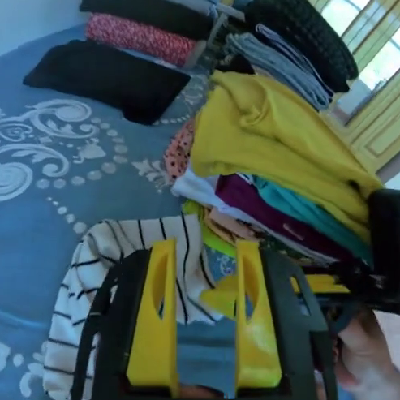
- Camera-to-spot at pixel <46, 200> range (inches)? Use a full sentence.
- The range from the camera to the spot at pixel <46, 200> is 12.5 inches.
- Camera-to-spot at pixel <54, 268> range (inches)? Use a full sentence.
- The range from the camera to the spot at pixel <54, 268> is 10.2 inches.
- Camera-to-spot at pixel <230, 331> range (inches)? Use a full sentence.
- The range from the camera to the spot at pixel <230, 331> is 11.6 inches.
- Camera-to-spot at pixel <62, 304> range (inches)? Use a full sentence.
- The range from the camera to the spot at pixel <62, 304> is 8.8 inches.
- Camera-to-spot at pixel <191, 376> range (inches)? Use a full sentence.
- The range from the camera to the spot at pixel <191, 376> is 9.2 inches.
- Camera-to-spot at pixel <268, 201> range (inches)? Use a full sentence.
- The range from the camera to the spot at pixel <268, 201> is 13.0 inches.
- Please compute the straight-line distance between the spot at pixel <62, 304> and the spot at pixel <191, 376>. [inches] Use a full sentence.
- The vector from the spot at pixel <62, 304> to the spot at pixel <191, 376> has a length of 7.5 inches.
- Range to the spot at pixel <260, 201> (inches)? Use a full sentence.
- The distance between the lens and the spot at pixel <260, 201> is 13.7 inches.
